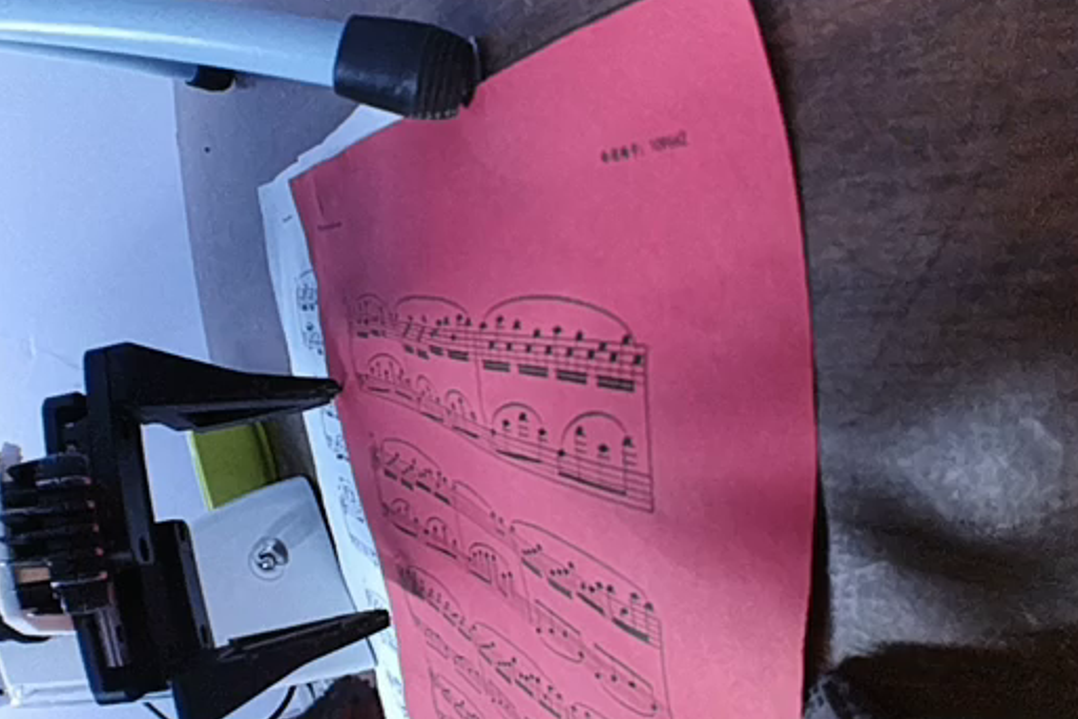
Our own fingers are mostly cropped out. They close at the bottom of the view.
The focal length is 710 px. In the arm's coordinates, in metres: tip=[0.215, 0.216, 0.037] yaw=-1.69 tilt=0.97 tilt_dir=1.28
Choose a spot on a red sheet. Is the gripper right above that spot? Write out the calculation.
Red sheet: at (562, 276)
Going straight down, the gripper lands at: (720, 647)
Offset right in the image ≈ -0.040 m
Offset up in the image ≈ 0.054 m
Image right, in the arm's axes = (cos(yaw), sin(yaw)) = (cos(-1.69), sin(-1.69)) = (-0.119, -0.993)
Image up, in the arm's axes = (-sin(yaw), cos(yaw)) = (0.993, -0.119)
Move = offset right · image right + offset up · image up = -0.040 · (-0.119, -0.993) + 0.054 · (0.993, -0.119) = (0.058, 0.033) m
Goal = tip + move = (0.215, 0.216) + (0.058, 0.033) = (0.273, 0.249) m
Distance to move = √(0.058² + 0.033²) = 0.067 m
Lined up (within 0.02 m)? 0.067 ≥ 0.02, so no
